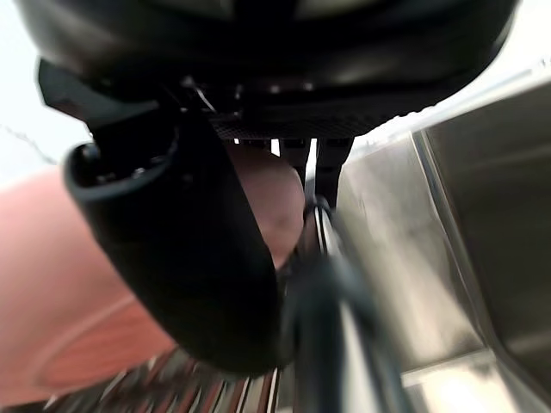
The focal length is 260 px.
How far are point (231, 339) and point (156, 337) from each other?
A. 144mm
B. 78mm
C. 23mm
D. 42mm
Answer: C
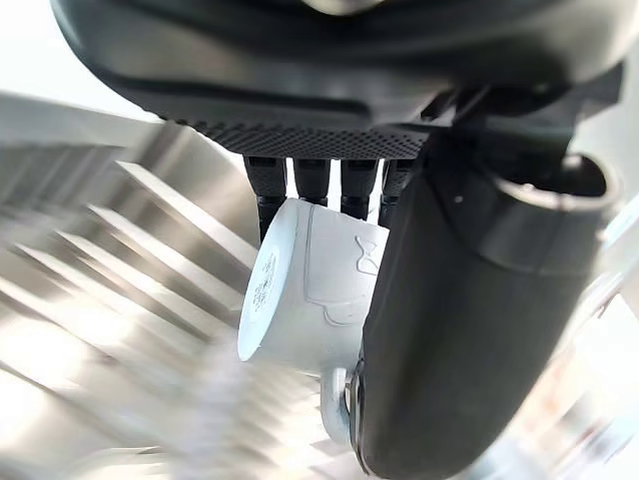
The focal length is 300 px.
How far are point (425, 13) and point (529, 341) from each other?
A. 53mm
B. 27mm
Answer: A
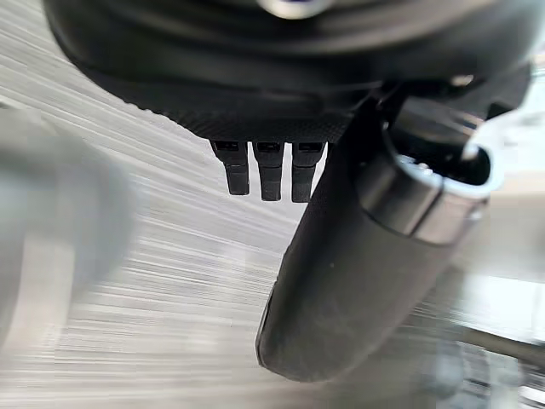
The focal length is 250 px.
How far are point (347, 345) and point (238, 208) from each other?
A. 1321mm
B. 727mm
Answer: B
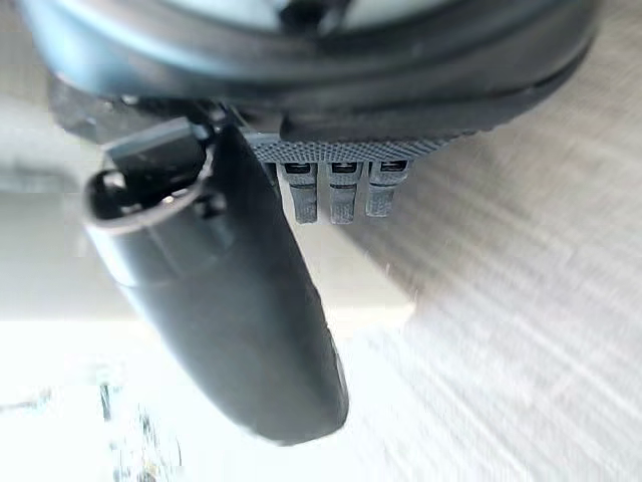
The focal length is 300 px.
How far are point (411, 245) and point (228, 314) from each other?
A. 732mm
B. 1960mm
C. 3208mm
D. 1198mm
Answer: A
